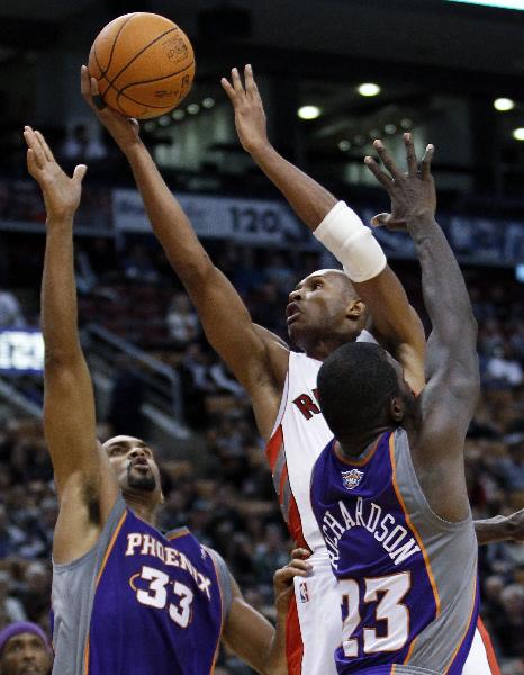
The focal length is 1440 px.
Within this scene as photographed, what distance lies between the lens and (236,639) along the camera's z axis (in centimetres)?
475

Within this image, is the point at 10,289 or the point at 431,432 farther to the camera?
the point at 10,289

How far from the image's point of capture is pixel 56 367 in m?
4.11

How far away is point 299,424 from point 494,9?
18056 mm

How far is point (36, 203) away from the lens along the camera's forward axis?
65.8ft

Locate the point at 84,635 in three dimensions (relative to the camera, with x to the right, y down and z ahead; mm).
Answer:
(-510, 856, 4133)

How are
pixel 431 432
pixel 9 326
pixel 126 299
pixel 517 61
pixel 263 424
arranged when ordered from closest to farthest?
pixel 431 432 → pixel 263 424 → pixel 9 326 → pixel 126 299 → pixel 517 61

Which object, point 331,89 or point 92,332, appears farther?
point 331,89

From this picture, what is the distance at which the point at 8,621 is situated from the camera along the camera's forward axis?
31.9ft

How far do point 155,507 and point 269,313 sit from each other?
46.5ft

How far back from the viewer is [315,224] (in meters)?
4.49

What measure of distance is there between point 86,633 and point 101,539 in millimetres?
272

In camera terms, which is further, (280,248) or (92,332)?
(280,248)

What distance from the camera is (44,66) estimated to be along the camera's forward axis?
23.3 metres

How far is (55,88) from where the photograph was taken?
76.0 feet

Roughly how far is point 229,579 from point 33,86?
68.5 feet

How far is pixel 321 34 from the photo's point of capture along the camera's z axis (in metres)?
23.7

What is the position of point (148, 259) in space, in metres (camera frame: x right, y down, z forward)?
(-1.62, -1.12, 20.58)

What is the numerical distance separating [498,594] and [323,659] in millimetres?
8856

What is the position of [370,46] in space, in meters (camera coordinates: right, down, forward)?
(1.84, -4.94, 24.41)

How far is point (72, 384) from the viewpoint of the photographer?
4.11 m

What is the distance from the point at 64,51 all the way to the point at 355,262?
767 inches

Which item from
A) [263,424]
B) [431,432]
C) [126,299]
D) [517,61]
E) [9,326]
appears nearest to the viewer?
[431,432]
